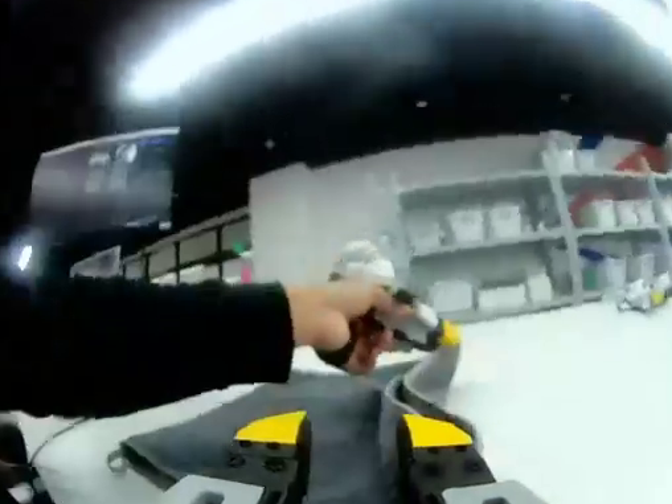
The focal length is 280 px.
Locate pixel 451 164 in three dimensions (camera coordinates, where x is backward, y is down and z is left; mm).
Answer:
(-2577, -909, -1145)

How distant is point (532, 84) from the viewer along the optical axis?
7.560ft

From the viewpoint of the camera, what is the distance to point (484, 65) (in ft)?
7.651

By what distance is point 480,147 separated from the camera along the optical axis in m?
2.486

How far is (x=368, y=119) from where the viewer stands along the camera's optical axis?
2.882 metres

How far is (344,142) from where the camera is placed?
2965 mm

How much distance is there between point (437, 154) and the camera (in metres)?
2.638

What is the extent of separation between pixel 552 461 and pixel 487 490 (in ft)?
0.293

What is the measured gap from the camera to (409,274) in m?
2.594

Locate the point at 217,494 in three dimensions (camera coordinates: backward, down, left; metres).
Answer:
(-0.051, 0.065, 0.034)

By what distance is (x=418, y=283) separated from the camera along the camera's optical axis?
2.556 metres

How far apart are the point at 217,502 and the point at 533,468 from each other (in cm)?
15.1

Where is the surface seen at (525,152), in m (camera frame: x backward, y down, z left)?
(-2.329, -1.114, -1.946)

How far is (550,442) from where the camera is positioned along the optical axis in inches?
3.82
